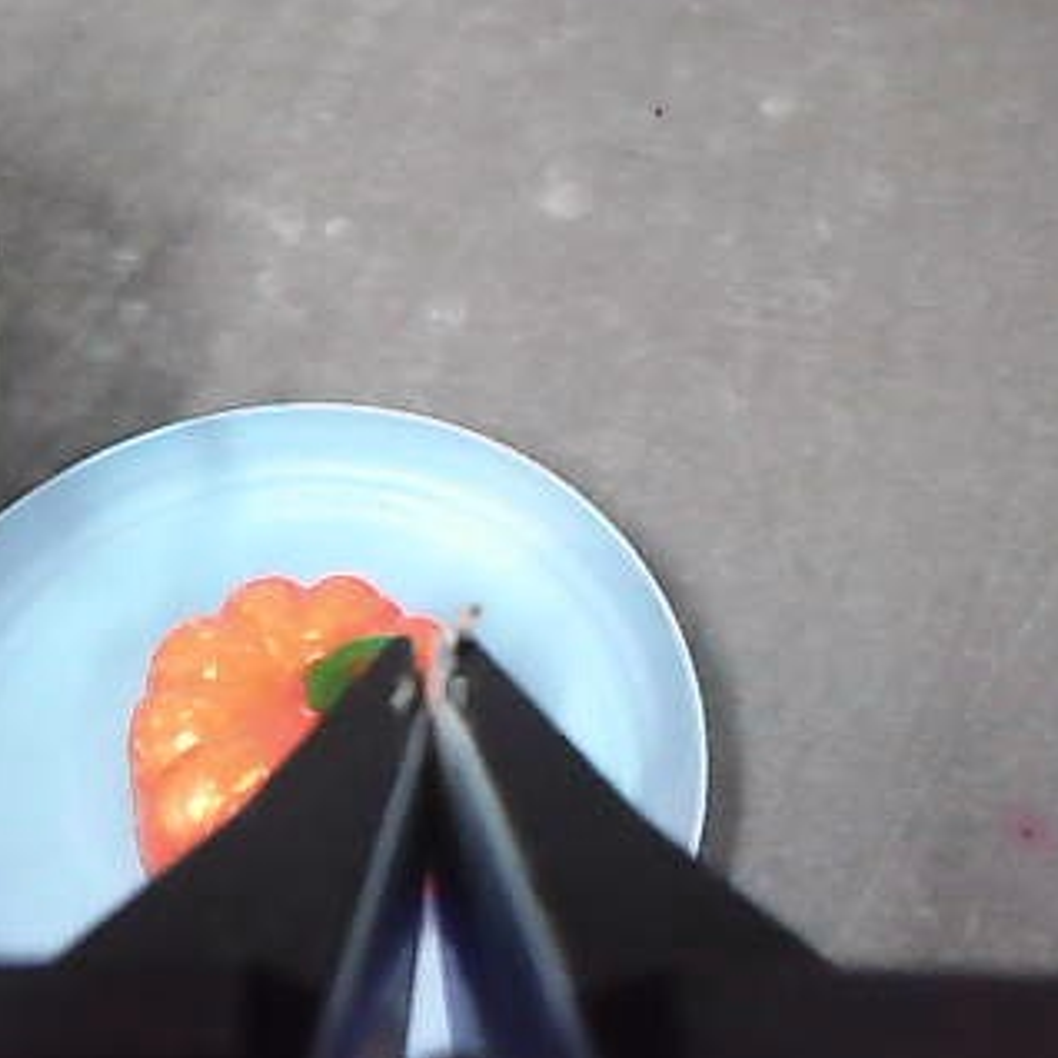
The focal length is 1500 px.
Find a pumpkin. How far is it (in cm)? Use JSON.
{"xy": [234, 706], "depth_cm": 31.1}
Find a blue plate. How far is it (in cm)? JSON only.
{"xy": [573, 590], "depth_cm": 38.2}
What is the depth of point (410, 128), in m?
0.528
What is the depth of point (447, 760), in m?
0.109
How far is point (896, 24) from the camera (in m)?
0.546
